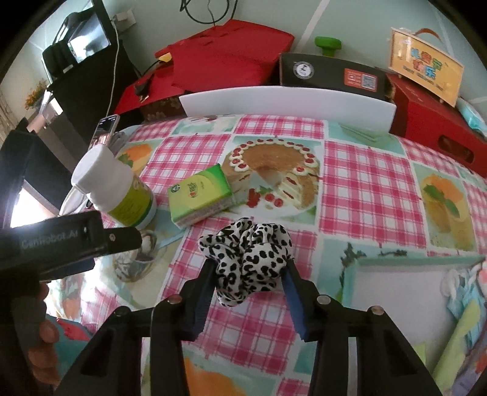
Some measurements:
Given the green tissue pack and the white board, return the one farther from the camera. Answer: The white board
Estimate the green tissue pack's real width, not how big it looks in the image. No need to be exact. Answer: 64 millimetres
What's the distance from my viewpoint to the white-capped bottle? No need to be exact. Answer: 147 millimetres
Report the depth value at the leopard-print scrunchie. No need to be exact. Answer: 111 millimetres
